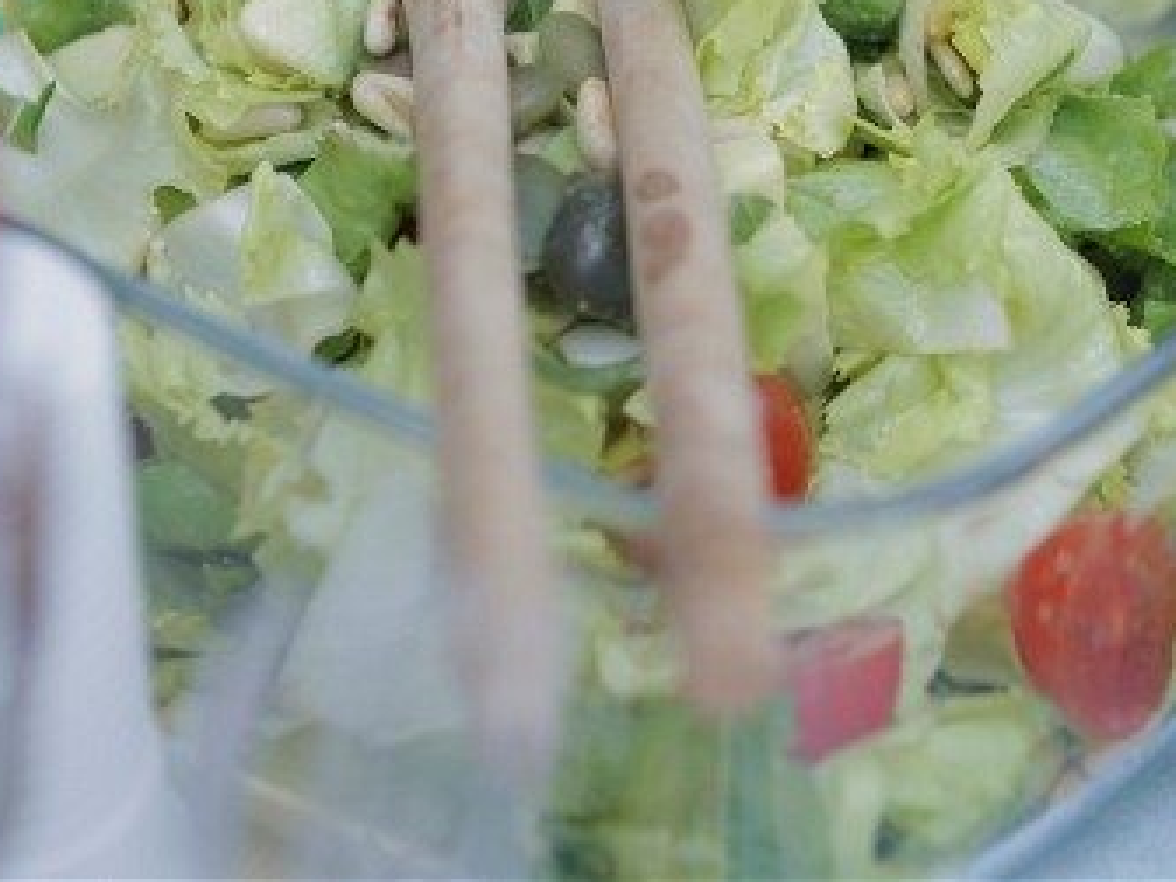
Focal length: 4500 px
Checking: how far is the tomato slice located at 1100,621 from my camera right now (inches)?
Somewhere near 31.9 inches.
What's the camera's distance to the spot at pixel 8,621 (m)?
I'd say 0.734 meters.
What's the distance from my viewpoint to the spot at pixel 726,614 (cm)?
Roughly 71.5 centimeters from the viewpoint.
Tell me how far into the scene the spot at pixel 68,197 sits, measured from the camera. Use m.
It's roughly 0.893 meters from the lens.
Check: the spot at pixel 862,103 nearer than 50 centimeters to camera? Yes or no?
no
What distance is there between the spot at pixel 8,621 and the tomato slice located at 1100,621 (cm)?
19.7 centimeters or so.
